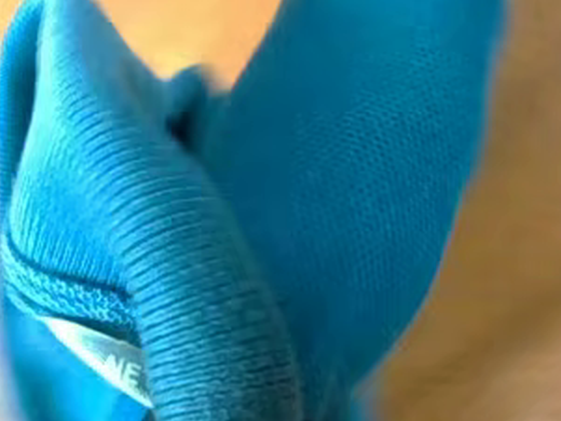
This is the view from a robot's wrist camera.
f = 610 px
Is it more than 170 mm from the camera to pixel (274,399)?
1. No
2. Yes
1. No
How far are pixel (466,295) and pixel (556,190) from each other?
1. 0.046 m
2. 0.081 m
1. 0.046 m
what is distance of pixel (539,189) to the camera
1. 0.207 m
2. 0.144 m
1. 0.207 m
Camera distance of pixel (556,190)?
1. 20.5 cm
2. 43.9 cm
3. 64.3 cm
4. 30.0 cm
1. 20.5 cm
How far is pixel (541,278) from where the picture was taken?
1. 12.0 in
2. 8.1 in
2. 8.1 in
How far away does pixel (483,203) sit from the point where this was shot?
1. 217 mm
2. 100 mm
1. 217 mm
